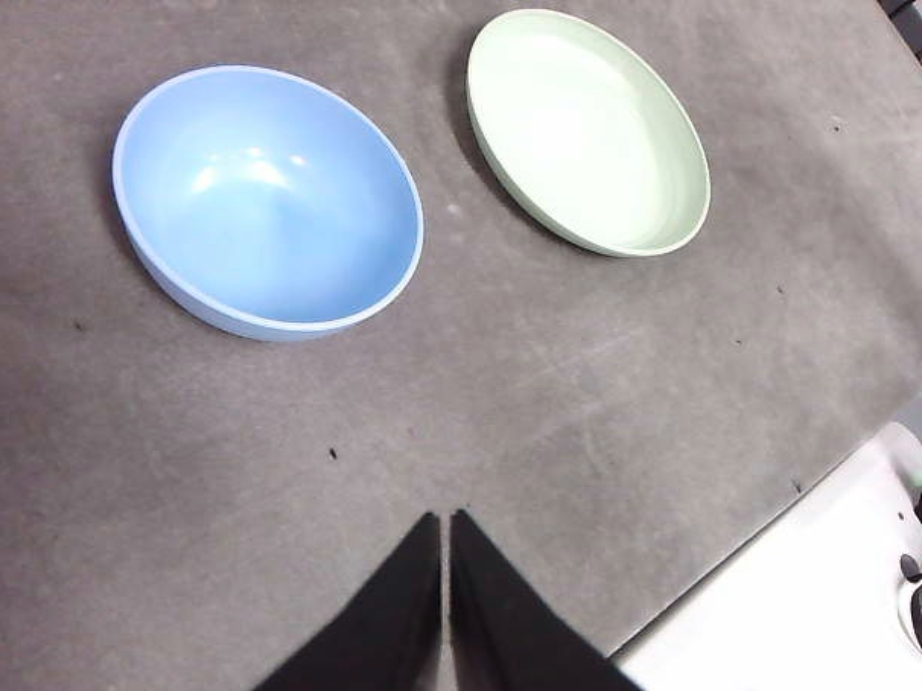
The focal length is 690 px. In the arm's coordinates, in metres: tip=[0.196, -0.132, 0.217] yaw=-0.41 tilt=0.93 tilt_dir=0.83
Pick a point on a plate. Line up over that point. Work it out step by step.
Plate: at (588, 128)
Where the gripper would land: (261, 657)
Offset right in the image ≈ 0.189 m
Offset up in the image ≈ 0.362 m
Image right, in the arm's axes = (cos(yaw), sin(yaw)) = (cos(-0.41), sin(-0.41)) = (0.917, -0.399)
Image up, in the arm's axes = (-sin(yaw), cos(yaw)) = (0.399, 0.917)
Move = offset right × image right + offset up × image up = 0.189 × (0.917, -0.399) + 0.362 × (0.399, 0.917) = (0.318, 0.257) m
Target = tip + move = (0.196, -0.132) + (0.318, 0.257) = (0.514, 0.125) m
Length of the move = √(0.318² + 0.257²) = 0.409 m
Lined up already (within 0.02 m)? 0.409 ≥ 0.02, so no
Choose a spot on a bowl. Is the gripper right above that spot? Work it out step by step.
Bowl: at (268, 197)
Where the gripper would land: (261, 657)
Offset right in the image ≈ -0.026 m
Offset up in the image ≈ 0.216 m
Image right, in the arm's axes = (cos(yaw), sin(yaw)) = (cos(-0.41), sin(-0.41)) = (0.917, -0.399)
Image up, in the arm's axes = (-sin(yaw), cos(yaw)) = (0.399, 0.917)
Move = offset right × image right + offset up × image up = -0.026 × (0.917, -0.399) + 0.216 × (0.399, 0.917) = (0.062, 0.208) m
Target = tip + move = (0.196, -0.132) + (0.062, 0.208) = (0.258, 0.076) m
Length of the move = √(0.062² + 0.208²) = 0.217 m
Lined up (within 0.02 m)? 0.217 ≥ 0.02, so no
